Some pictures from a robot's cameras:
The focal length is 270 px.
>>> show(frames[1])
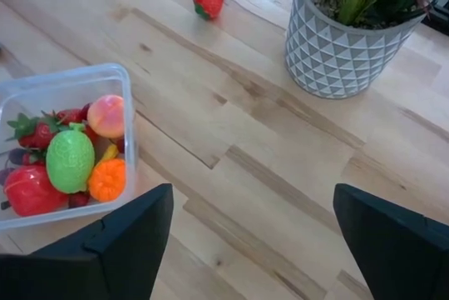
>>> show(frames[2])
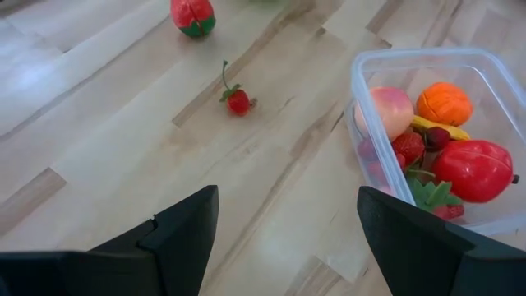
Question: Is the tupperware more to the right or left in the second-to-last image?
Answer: left

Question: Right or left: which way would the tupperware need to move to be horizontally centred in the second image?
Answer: left

